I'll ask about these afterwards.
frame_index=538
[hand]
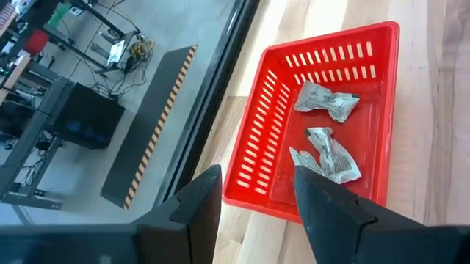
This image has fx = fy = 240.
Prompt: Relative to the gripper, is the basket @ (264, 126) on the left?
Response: no

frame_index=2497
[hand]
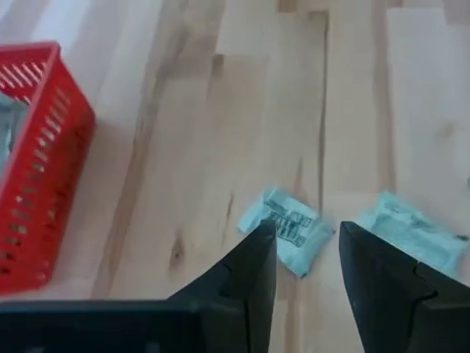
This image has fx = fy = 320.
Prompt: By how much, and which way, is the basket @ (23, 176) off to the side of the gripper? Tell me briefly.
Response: For the basket @ (23, 176): 14.5 centimeters to the left.

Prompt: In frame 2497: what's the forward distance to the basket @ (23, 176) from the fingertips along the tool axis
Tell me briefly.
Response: 5.8 centimeters more.

